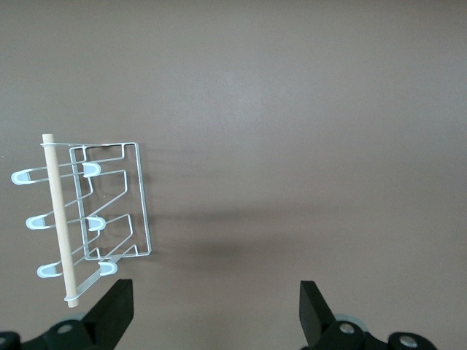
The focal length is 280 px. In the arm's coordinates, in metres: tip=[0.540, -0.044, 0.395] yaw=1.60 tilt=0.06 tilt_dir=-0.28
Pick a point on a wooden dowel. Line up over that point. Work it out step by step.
Wooden dowel: at (47, 138)
Going straight down, the gripper lands at: (234, 181)
Error right in the picture ≈ -0.246 m
Error up in the picture ≈ 0.088 m
Picture right, in the arm's axes = (cos(yaw), sin(yaw)) = (cos(1.60), sin(1.60)) = (-0.029, 1.000)
Picture up, in the arm's axes = (-sin(yaw), cos(yaw)) = (-1.000, -0.029)
Move = error right × picture right + error up × picture up = -0.246 × (-0.029, 1.000) + 0.088 × (-1.000, -0.029) = (-0.081, -0.249) m
Goal = tip + move = (0.540, -0.044) + (-0.081, -0.249) = (0.459, -0.293) m
Length of the move = √((-0.081)² + (-0.249)²) = 0.262 m
Lined up already (within 0.02 m)? 0.262 ≥ 0.02, so no
